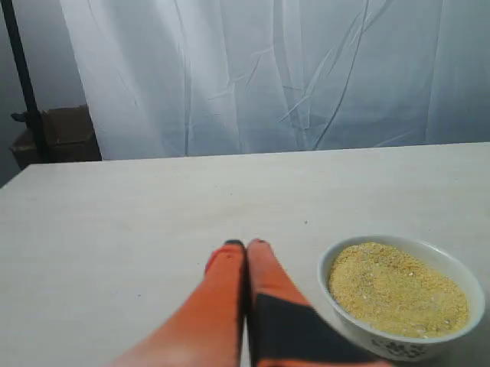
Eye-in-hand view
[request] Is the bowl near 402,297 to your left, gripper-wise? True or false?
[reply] false
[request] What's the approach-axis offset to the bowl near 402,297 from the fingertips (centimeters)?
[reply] 15.1
